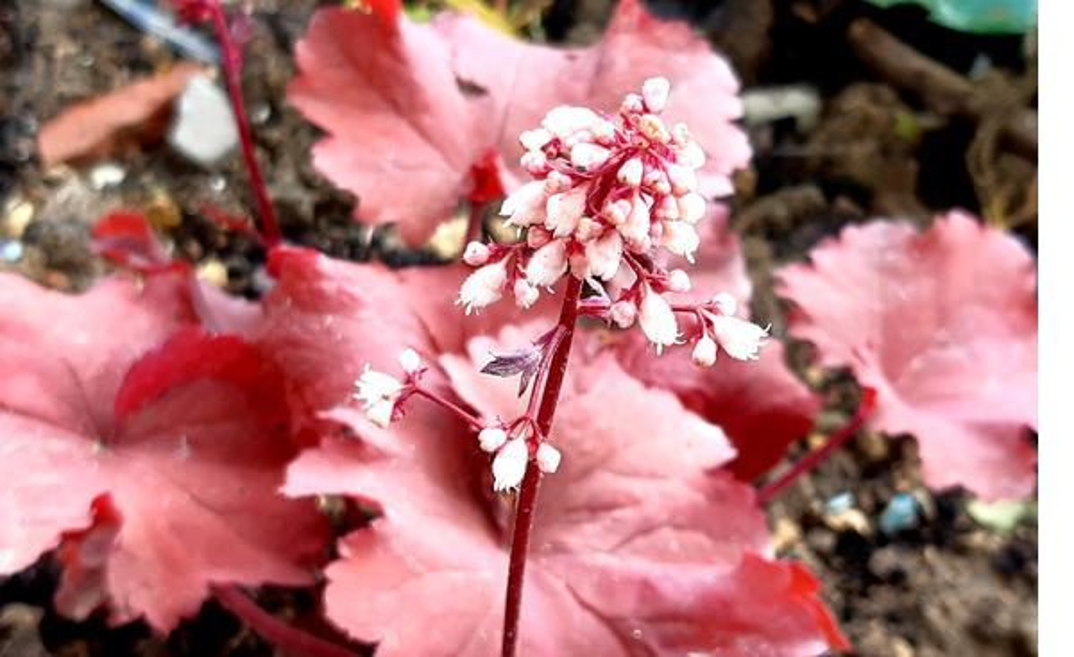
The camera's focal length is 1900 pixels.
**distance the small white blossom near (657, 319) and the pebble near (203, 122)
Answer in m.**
0.221 metres

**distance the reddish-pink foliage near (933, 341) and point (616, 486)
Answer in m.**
0.084 metres

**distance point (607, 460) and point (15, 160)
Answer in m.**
0.184 metres

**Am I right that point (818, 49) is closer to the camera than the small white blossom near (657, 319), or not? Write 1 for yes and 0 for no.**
0

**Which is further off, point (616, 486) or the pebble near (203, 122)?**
the pebble near (203, 122)

